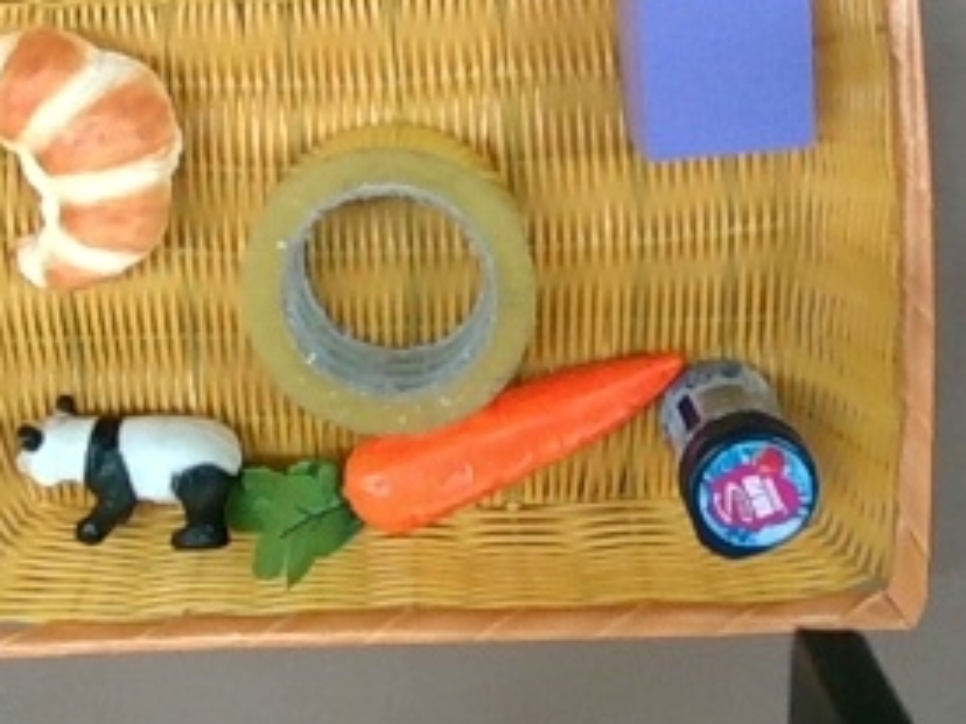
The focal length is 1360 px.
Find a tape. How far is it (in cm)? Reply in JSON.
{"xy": [369, 389], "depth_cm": 51.8}
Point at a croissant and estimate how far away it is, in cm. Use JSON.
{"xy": [89, 120], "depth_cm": 49.5}
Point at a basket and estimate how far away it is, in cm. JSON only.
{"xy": [299, 15], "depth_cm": 53.8}
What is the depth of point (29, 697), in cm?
59.2
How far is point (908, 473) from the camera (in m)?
0.504
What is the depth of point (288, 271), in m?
0.511
